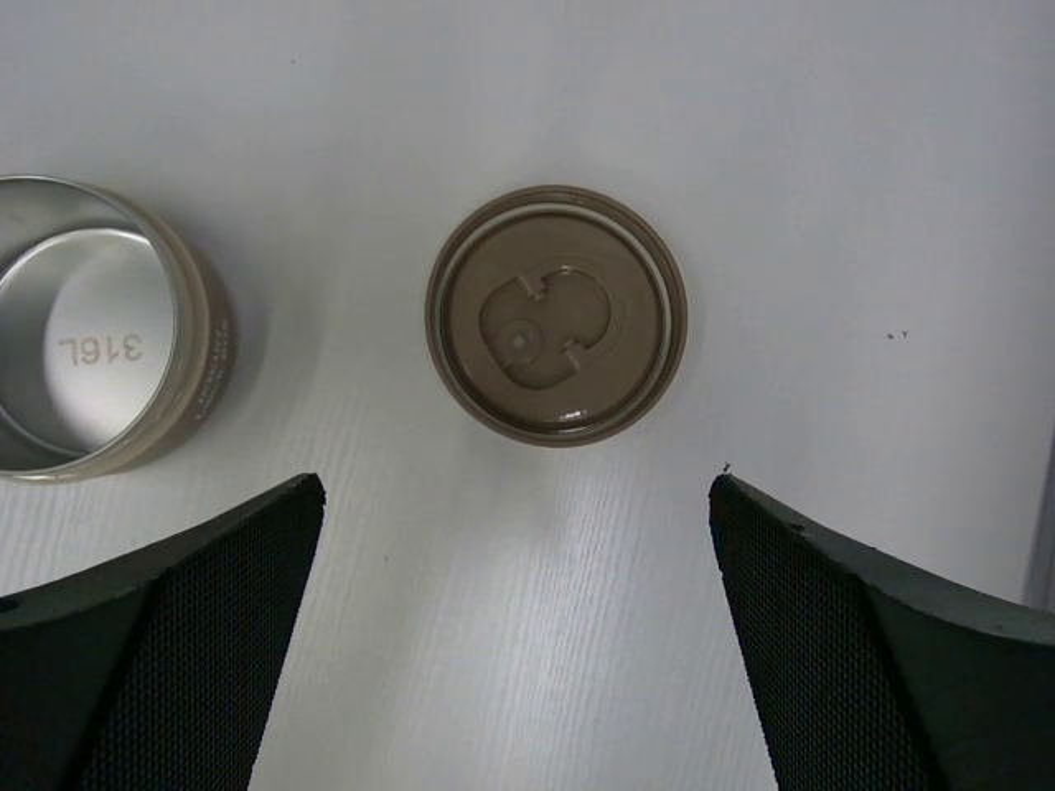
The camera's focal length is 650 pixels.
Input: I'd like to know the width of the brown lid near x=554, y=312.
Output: 12cm
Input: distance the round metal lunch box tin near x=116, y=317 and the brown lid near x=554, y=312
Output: 19cm
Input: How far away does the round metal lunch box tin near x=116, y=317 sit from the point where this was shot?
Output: 28cm
